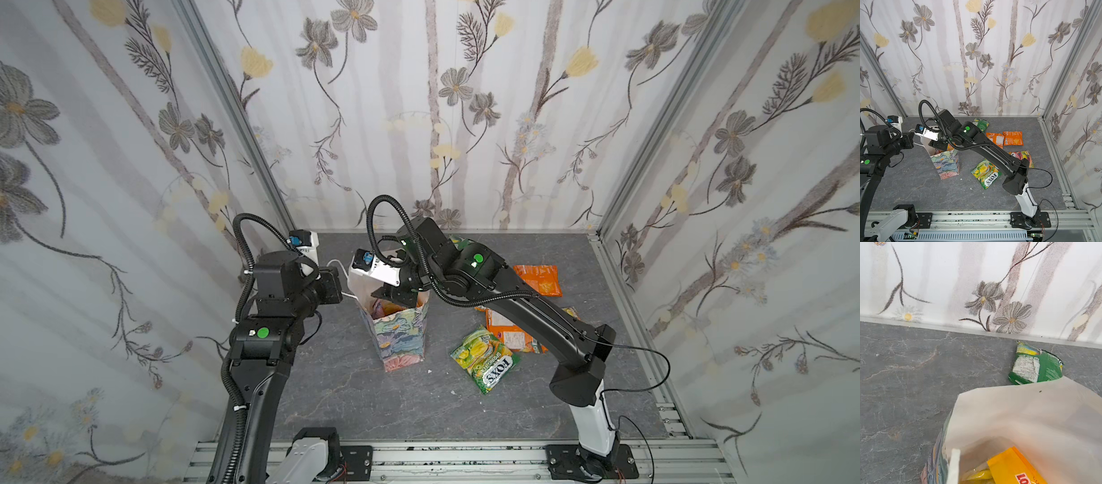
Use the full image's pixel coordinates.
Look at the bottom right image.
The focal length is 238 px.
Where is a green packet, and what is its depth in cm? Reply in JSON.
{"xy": [1035, 364], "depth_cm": 56.0}
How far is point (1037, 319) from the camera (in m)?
0.667
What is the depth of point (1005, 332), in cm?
69.5
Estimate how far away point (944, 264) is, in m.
0.530
